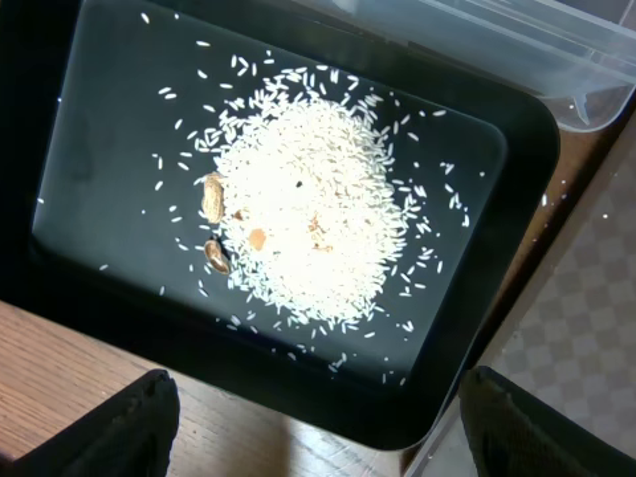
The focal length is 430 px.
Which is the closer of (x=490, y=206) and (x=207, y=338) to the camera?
(x=490, y=206)

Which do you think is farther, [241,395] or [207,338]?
[207,338]

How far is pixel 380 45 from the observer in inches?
7.62

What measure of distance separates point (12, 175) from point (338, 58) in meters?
0.195

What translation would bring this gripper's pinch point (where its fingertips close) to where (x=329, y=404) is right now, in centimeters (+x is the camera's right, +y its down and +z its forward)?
(0.8, 6.1, 15.0)

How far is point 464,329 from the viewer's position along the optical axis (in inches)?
8.77

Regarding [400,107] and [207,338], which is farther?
[207,338]

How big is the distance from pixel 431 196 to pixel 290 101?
9.3cm

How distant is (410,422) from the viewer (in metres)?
0.236

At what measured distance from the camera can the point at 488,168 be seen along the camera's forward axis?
23.1cm

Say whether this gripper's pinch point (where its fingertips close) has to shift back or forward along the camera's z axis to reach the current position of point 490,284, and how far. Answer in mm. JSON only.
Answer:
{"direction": "forward", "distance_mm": 118}

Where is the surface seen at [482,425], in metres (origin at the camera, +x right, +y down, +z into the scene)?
(0.030, 0.034, 0.077)

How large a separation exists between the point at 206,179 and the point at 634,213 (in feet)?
0.764

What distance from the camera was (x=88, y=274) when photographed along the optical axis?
267mm

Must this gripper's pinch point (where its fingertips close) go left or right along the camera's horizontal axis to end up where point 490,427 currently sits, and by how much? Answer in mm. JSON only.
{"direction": "right", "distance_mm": 32}

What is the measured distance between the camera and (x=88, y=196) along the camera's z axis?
258mm

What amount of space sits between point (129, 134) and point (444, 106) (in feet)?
0.583

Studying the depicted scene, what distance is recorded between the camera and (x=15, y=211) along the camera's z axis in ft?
0.830

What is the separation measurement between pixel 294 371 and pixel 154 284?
0.101 meters

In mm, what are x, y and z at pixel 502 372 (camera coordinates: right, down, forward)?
(107, 78, 249)

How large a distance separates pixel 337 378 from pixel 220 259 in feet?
0.329

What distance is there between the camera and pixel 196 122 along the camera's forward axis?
24.2 cm

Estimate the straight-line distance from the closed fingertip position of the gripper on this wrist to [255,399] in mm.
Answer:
144

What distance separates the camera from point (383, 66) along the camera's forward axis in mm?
212

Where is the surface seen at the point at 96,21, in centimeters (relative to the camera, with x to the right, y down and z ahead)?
(-12.5, -12.2, 23.9)
